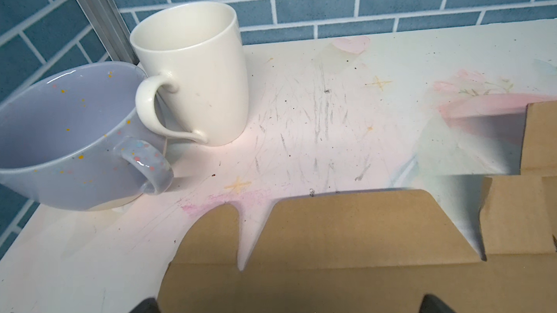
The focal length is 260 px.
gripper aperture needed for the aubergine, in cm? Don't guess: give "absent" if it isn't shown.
absent

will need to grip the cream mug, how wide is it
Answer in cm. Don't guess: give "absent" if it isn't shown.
7.9

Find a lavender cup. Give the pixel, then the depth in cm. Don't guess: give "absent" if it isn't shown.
(57,132), 23.0 cm

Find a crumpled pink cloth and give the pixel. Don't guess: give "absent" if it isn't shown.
absent

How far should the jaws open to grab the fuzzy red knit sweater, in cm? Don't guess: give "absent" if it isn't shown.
absent

